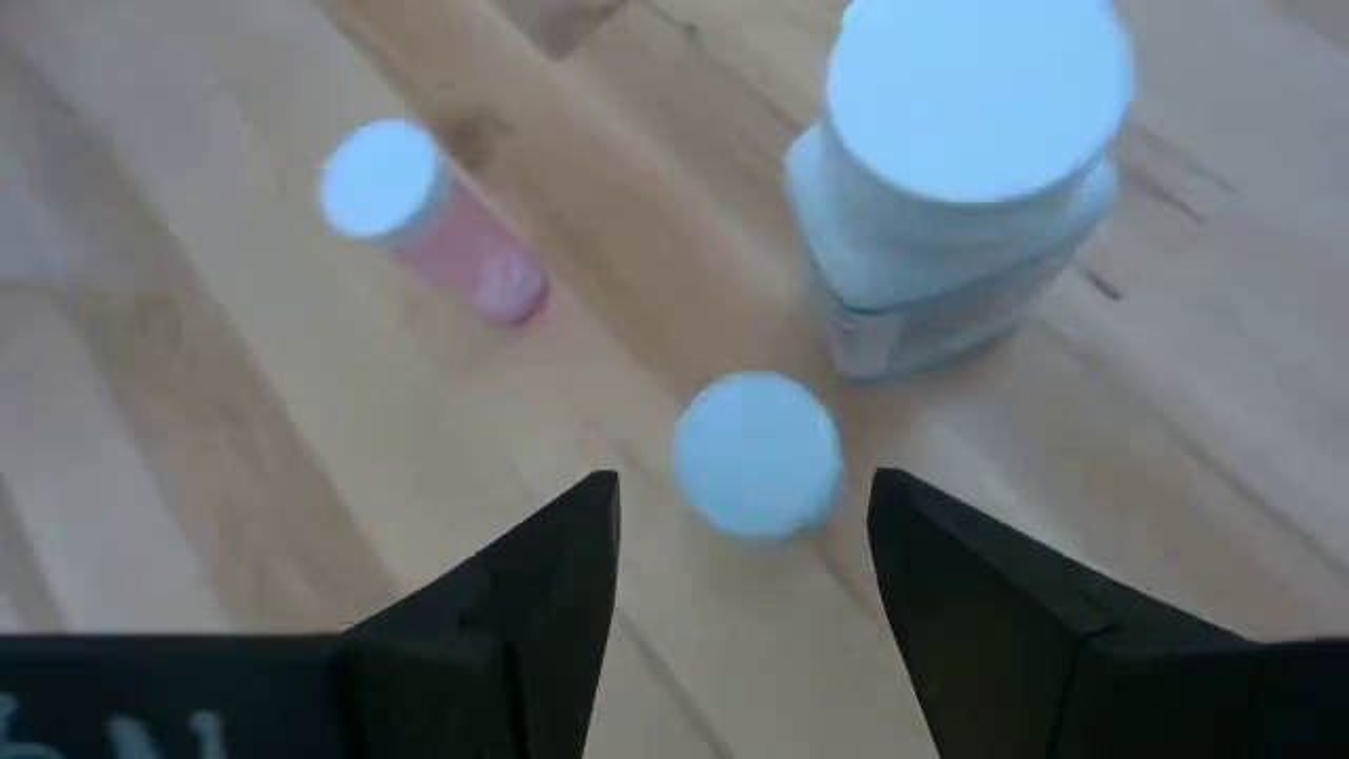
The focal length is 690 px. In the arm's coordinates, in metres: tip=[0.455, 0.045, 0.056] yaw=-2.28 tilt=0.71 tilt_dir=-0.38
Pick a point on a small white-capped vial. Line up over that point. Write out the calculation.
Small white-capped vial: at (755, 456)
Where the gripper would land: (749, 501)
Gap right in the image ≈ 0.001 m
Gap up in the image ≈ 0.006 m
Image right, in the arm's axes = (cos(yaw), sin(yaw)) = (cos(-2.28), sin(-2.28)) = (-0.651, -0.759)
Image up, in the arm's axes = (-sin(yaw), cos(yaw)) = (0.759, -0.651)
Move = gap right × image right + gap up × image up = 0.001 × (-0.651, -0.759) + 0.006 × (0.759, -0.651) = (0.004, -0.005) m
Target = tip + move = (0.455, 0.045) + (0.004, -0.005) = (0.459, 0.040) m
Length of the move = √(0.004² + (-0.005)²) = 0.006 m
Lined up before the move (within 0.02 m)? 0.006 < 0.02, so yes
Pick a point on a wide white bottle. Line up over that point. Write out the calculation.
Wide white bottle: at (960, 180)
Where the gripper would land: (749, 501)
Gap right in the image ≈ 0.033 m
Gap up in the image ≈ 0.038 m
Image right, in the arm's axes = (cos(yaw), sin(yaw)) = (cos(-2.28), sin(-2.28)) = (-0.651, -0.759)
Image up, in the arm's axes = (-sin(yaw), cos(yaw)) = (0.759, -0.651)
Move = gap right × image right + gap up × image up = 0.033 × (-0.651, -0.759) + 0.038 × (0.759, -0.651) = (0.007, -0.050) m
Target = tip + move = (0.455, 0.045) + (0.007, -0.050) = (0.462, -0.005) m
Length of the move = √(0.007² + (-0.050)²) = 0.050 m
Lined up before the move (within 0.02 m)? 0.050 ≥ 0.02, so no
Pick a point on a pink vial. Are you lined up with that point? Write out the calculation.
Pink vial: at (433, 222)
Where the gripper would land: (749, 501)
Gap right in the image ≈ -0.063 m
Gap up in the image ≈ 0.058 m
Image right, in the arm's axes = (cos(yaw), sin(yaw)) = (cos(-2.28), sin(-2.28)) = (-0.651, -0.759)
Image up, in the arm's axes = (-sin(yaw), cos(yaw)) = (0.759, -0.651)
Move = gap right × image right + gap up × image up = -0.063 × (-0.651, -0.759) + 0.058 × (0.759, -0.651) = (0.085, 0.010) m
Target = tip + move = (0.455, 0.045) + (0.085, 0.010) = (0.540, 0.055) m
Length of the move = √(0.085² + 0.010²) = 0.086 m
Lined up (within 0.02 m)? 0.086 ≥ 0.02, so no
